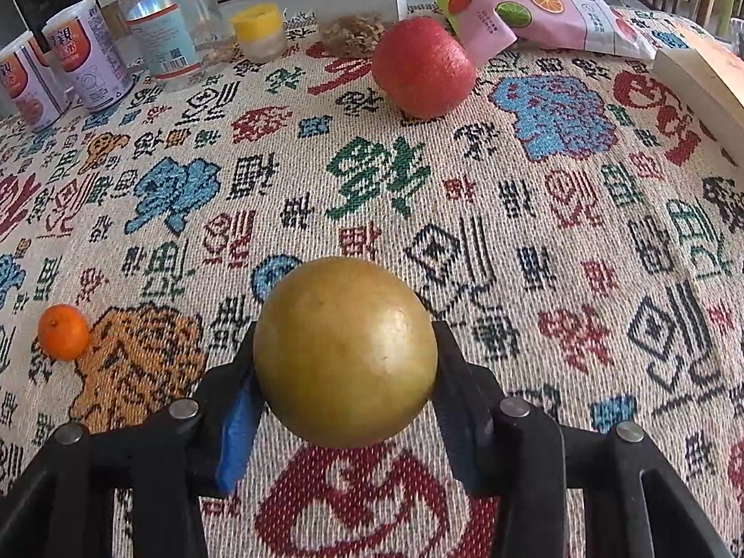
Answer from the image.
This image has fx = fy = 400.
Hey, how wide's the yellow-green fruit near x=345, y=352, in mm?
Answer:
roughly 43 millimeters
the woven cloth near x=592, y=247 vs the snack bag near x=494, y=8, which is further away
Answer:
the snack bag
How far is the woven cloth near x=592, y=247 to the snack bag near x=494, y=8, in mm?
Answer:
roughly 196 millimeters
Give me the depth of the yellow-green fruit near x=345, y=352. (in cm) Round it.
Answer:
roughly 8 centimeters
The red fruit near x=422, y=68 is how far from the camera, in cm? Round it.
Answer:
roughly 21 centimeters
